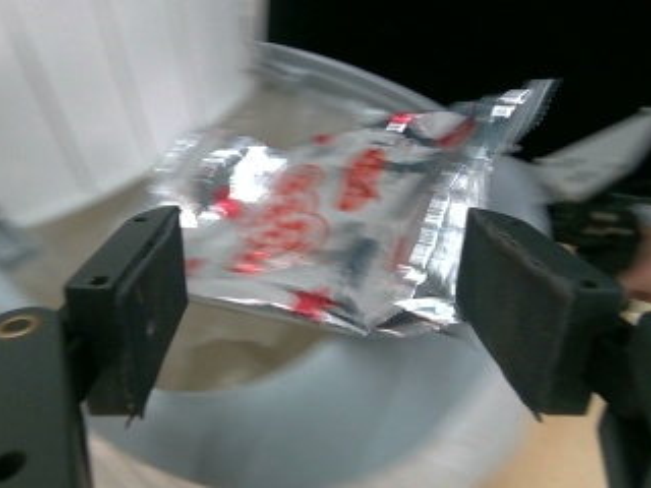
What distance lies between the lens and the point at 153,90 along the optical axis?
185 millimetres

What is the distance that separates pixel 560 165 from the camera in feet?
1.169

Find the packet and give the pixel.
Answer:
[342,232]

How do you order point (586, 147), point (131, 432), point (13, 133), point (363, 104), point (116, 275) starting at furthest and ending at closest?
point (586, 147), point (363, 104), point (13, 133), point (131, 432), point (116, 275)

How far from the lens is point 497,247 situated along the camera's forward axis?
95mm

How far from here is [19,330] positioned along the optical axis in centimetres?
6.7

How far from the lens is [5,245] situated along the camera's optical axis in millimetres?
130

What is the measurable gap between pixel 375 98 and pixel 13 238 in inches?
6.37

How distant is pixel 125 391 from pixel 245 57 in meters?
0.190

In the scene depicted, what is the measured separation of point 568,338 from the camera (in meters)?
0.077

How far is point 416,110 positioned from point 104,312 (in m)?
0.168

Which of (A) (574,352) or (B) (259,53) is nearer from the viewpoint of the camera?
(A) (574,352)

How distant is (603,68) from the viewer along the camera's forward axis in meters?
0.424

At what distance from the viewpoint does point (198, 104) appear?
20.9 cm

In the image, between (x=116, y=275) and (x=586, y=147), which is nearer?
(x=116, y=275)

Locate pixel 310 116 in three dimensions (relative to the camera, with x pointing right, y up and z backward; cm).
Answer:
(-0.9, 6.8, -23.7)

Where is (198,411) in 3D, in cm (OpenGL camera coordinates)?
(-3.1, -4.1, -10.6)

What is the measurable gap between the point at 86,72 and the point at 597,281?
0.171 m
